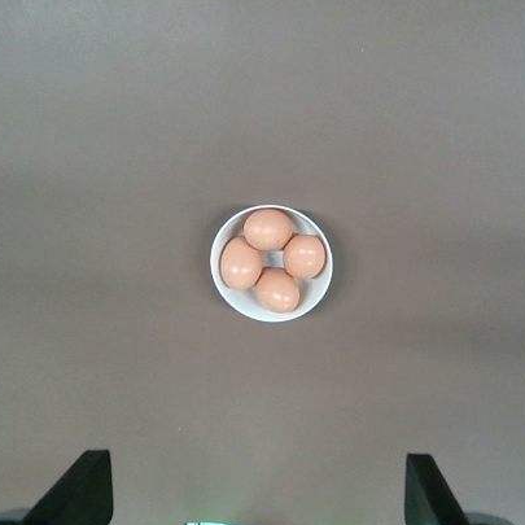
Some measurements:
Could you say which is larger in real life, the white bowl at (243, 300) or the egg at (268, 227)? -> white bowl
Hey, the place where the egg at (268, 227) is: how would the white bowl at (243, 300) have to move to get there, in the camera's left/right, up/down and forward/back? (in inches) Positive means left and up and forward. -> [-1.1, 2.7, -1.4]
